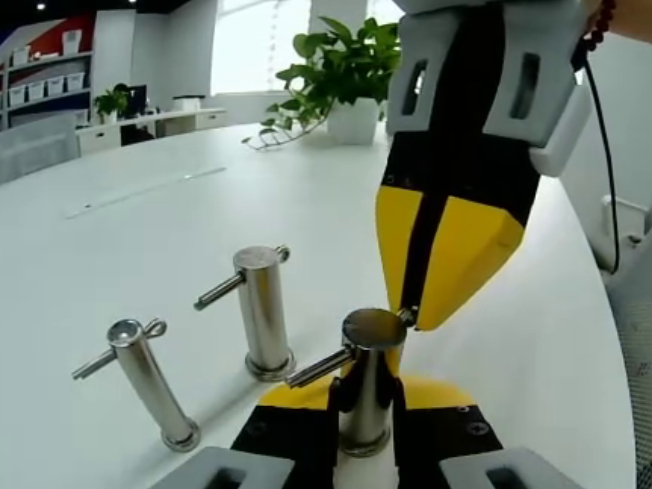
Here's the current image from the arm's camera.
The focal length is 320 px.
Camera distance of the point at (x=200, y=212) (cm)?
Seen from the camera, the point at (x=200, y=212) lies at a depth of 34.8 cm.
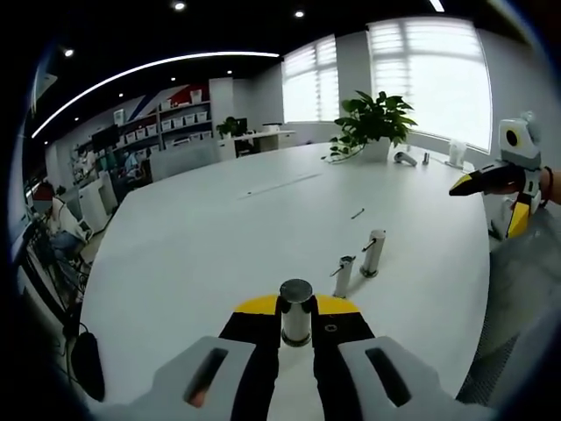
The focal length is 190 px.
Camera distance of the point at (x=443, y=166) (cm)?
Seen from the camera, the point at (x=443, y=166) lies at a depth of 85.3 cm.
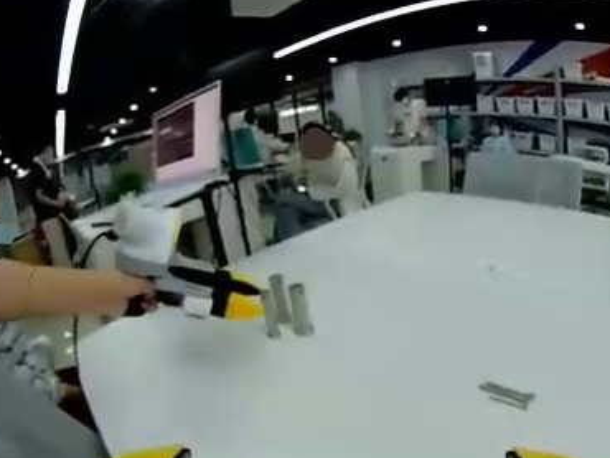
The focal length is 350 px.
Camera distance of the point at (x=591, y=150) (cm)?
Seen from the camera, the point at (x=591, y=150) lies at a depth of 347.9 cm.
